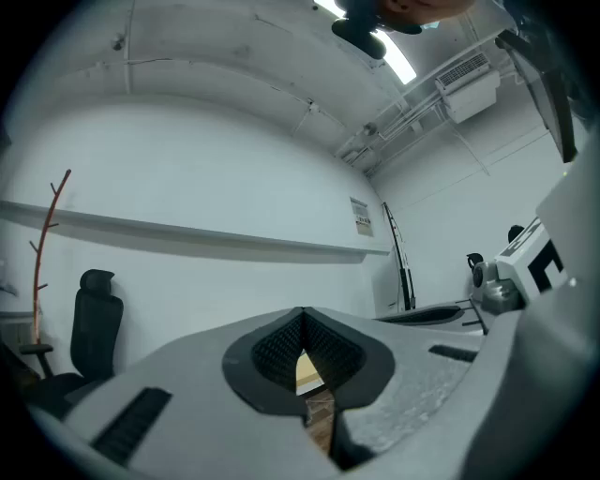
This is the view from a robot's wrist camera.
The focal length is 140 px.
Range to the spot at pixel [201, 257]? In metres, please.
0.874 metres

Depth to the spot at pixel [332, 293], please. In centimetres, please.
140.0 centimetres

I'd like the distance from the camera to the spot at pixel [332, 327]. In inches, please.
2.9 inches

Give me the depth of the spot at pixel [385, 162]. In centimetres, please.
224.3 centimetres

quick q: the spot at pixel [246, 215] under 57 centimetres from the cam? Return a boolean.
False

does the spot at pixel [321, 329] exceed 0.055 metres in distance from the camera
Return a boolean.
True

